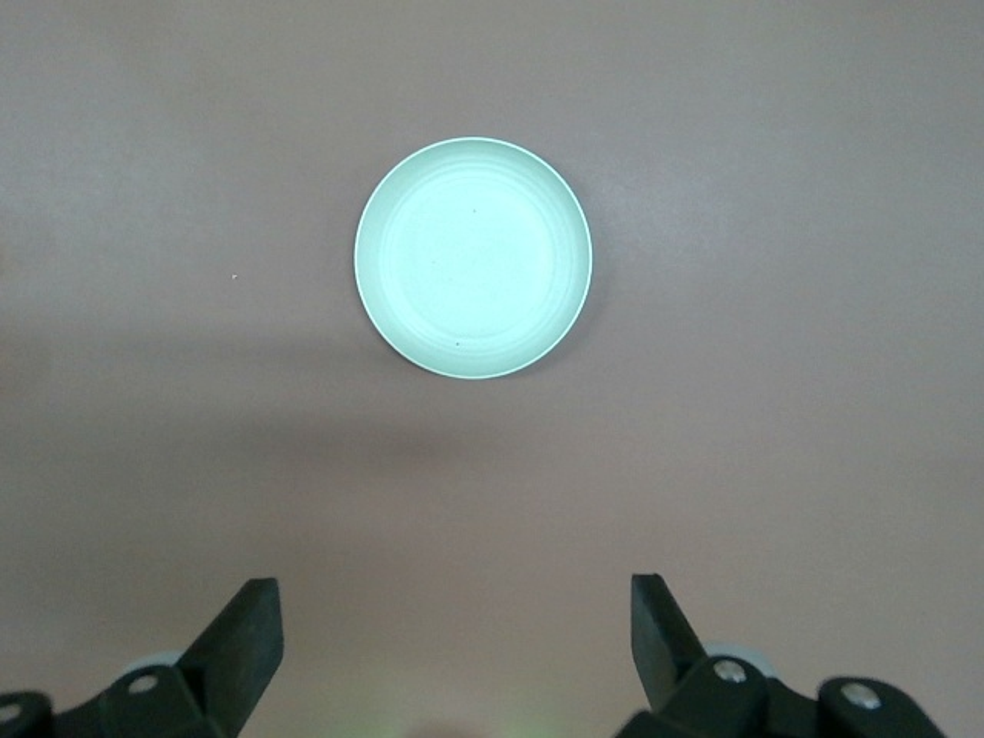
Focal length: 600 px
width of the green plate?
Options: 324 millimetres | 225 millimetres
225 millimetres
